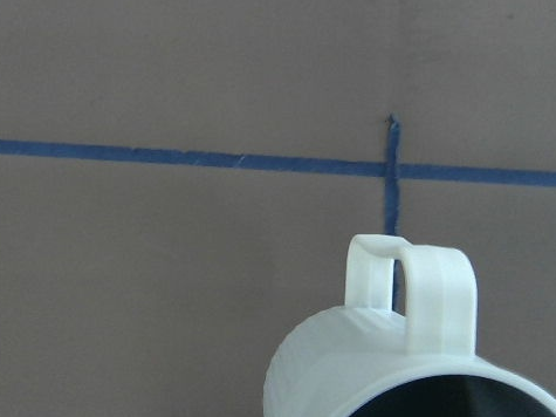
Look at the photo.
[request] How far is the point at [151, 381] from me, looking through this camera?
[reply] 316 mm
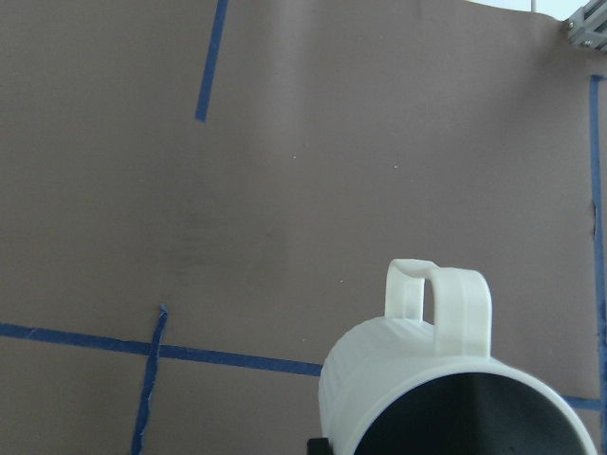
[request] How far is the point at [22, 377] from me, looking through this camera?
[reply] 342 mm
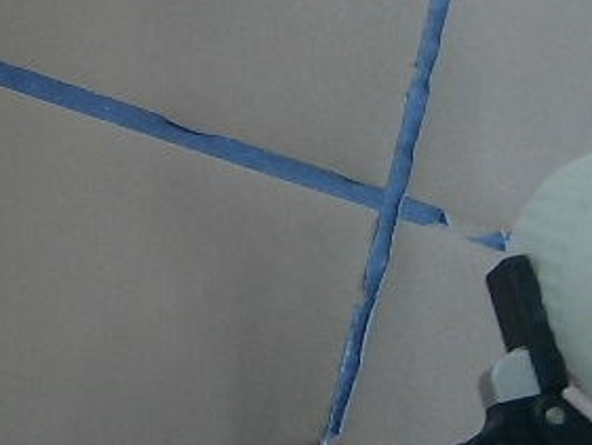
[request] How far is the point at [504, 108] from me, looking through this camera?
[reply] 469 mm
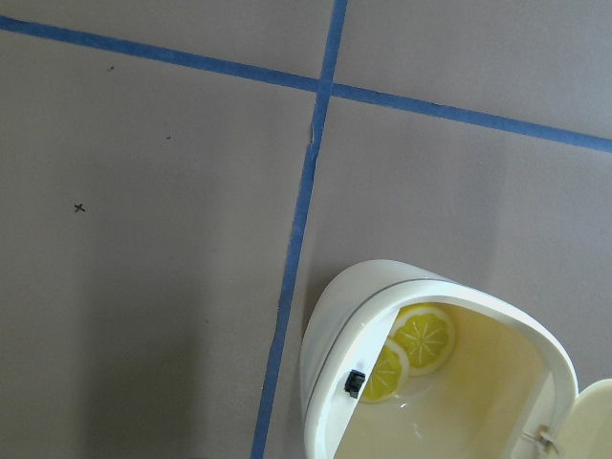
[request] How far is the point at [535, 133] from me, looking through this camera?
[reply] 361 mm
